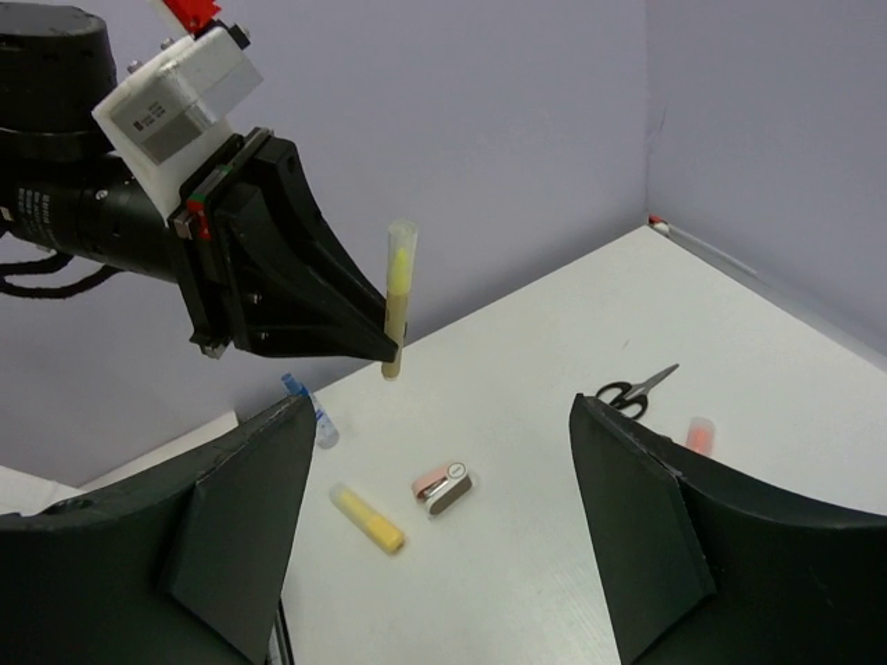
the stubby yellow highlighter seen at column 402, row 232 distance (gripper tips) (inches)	4.6
